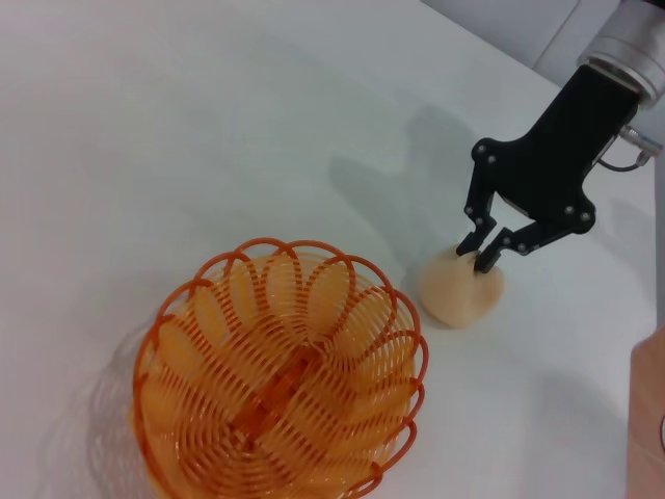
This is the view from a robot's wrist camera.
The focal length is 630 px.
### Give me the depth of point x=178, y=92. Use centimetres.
50.0

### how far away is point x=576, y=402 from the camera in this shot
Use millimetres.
445

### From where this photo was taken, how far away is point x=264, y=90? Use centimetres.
55.0

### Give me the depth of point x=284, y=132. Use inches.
20.5

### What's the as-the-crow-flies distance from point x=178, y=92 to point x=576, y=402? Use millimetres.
375

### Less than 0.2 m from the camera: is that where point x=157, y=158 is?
No

